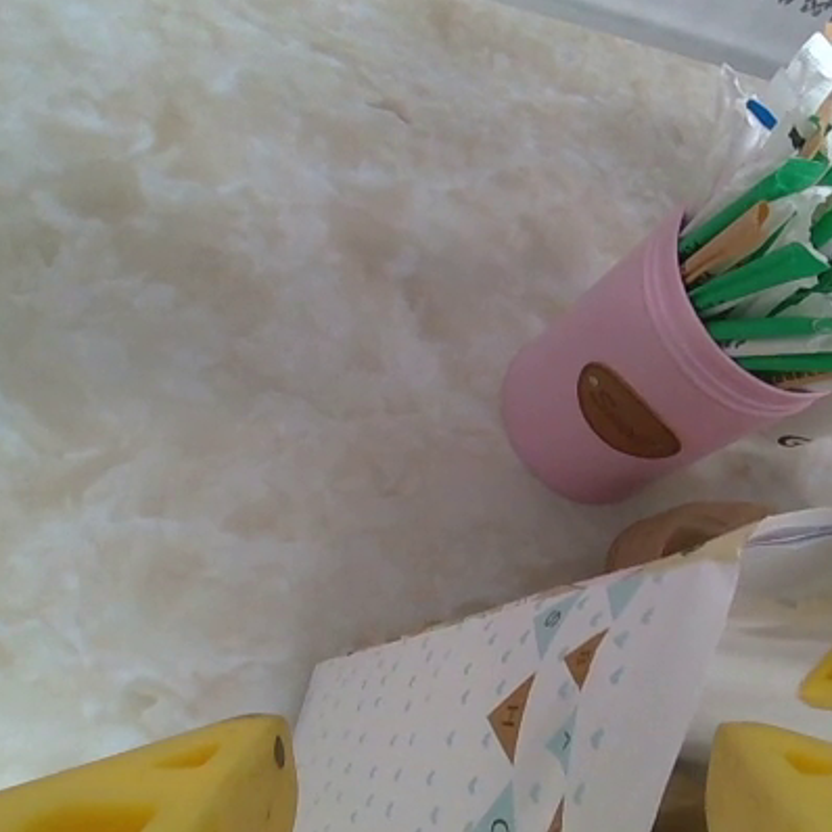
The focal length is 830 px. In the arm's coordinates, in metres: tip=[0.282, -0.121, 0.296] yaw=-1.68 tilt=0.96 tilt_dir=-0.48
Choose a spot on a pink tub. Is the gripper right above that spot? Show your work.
Pink tub: at (624, 394)
Where the gripper would land: (176, 795)
Gap right in the image ~ 0.152 m
Gap up in the image ~ 0.168 m
Image right, in the arm's axes = (cos(yaw), sin(yaw)) = (cos(-1.68), sin(-1.68)) = (-0.109, -0.994)
Image up, in the arm's axes = (-sin(yaw), cos(yaw)) = (0.994, -0.109)
Move = gap right * image right + gap up * image up = 0.152 * (-0.109, -0.994) + 0.168 * (0.994, -0.109) = (0.150, -0.169) m
Target = tip + move = (0.282, -0.121) + (0.150, -0.169) = (0.432, -0.290) m
Distance to move = sqrt(0.150**2 + (-0.169)**2) = 0.226 m
Lined up (within 0.02 m)? 0.226 >= 0.02, so no
